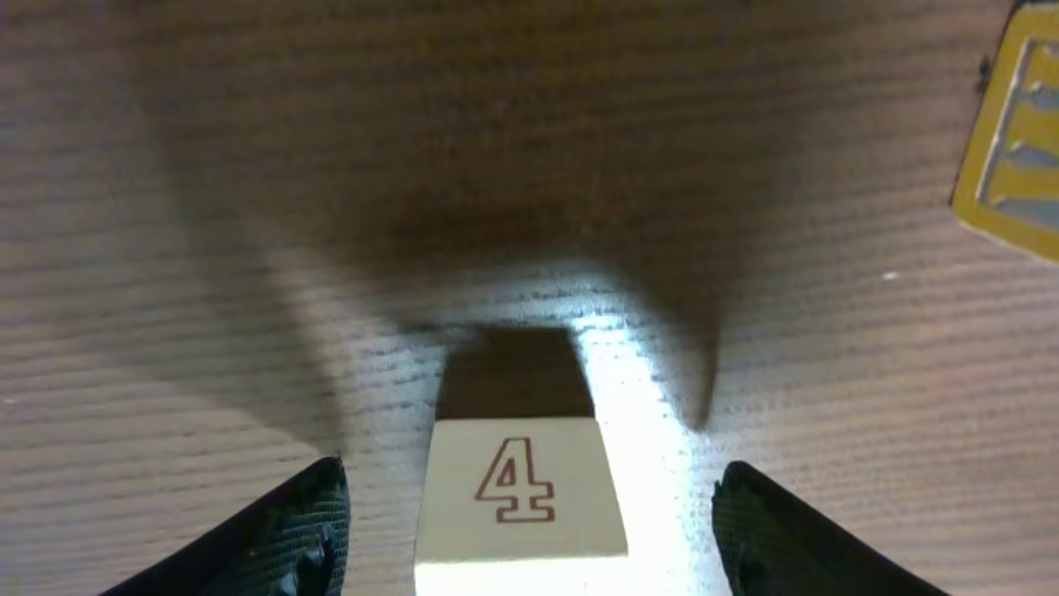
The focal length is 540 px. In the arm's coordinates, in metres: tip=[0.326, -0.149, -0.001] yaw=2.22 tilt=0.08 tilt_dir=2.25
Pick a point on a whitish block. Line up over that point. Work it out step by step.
Whitish block: pixel (520, 535)
Spot straight below the gripper: (525, 451)
Offset right in the picture ≈ -0.003 m
Offset up in the picture ≈ 0.008 m (as if seen from straight overhead; perspective puts the point's pixel below the landing spot)
Picture right, in the arm's axes = (cos(yaw), sin(yaw)) = (cos(2.22), sin(2.22)) = (-0.605, 0.797)
Picture up, in the arm's axes = (-sin(yaw), cos(yaw)) = (-0.797, -0.605)
Move = offset right · picture right + offset up · picture up = -0.003 · (-0.605, 0.797) + 0.008 · (-0.797, -0.605) = (-0.005, -0.007) m
Goal = tip + move = (0.326, -0.149) + (-0.005, -0.007) = (0.321, -0.156) m
Length of the move = √((-0.005)² + (-0.007)²) = 0.009 m
Lined up to begin with (within 0.02 m)? 0.009 < 0.02, so yes
